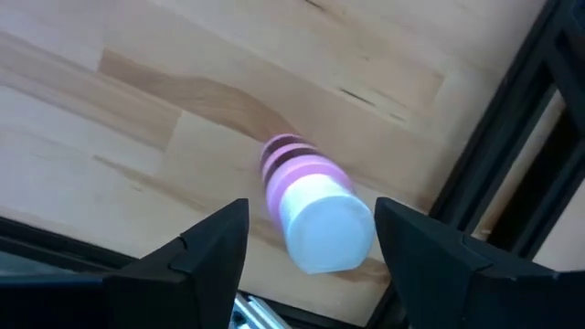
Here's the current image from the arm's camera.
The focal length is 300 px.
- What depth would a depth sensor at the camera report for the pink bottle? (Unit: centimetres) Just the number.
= 8.5
